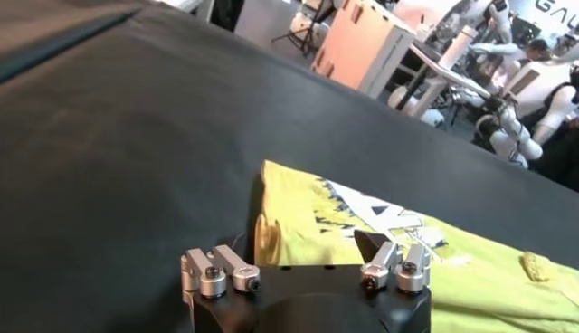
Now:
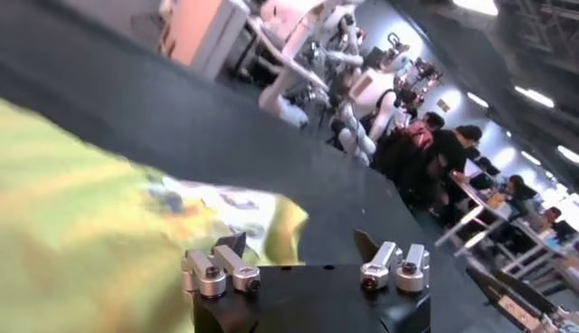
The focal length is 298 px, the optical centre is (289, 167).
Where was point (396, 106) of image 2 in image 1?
[575, 102]
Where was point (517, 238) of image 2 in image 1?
out of view
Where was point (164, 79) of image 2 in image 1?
[406, 134]
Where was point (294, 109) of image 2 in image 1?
[431, 109]
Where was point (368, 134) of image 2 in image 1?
[533, 137]
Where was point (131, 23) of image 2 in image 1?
[271, 44]
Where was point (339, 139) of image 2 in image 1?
[490, 141]
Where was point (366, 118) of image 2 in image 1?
[530, 119]
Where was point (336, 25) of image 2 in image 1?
[483, 13]
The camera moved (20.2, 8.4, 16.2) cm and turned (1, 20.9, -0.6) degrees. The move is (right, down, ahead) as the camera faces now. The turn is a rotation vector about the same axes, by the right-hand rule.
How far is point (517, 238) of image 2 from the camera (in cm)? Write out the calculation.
Same point in image 1: out of view, so can't triangulate
Depth ≈ 336.9 cm
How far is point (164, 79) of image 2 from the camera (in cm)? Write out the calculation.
Same point in image 1: (406, 134)
Lens distortion: small
Corrected for the turn = (406, 134) rotated by (-1, -20.9, 0.6) degrees = (292, 142)
Disparity in x = 292 - 164 = 128 px
Pixels from centre = 292 - 289 = 3 px
Depth = (focal length * move right - pixels from centre * move ahead) / disparity = (298 * 20.2 - 3 * 16.2) / 128 = (6019.6 - 48.6) / 128 = 5971 / 128 = 46.6 cm
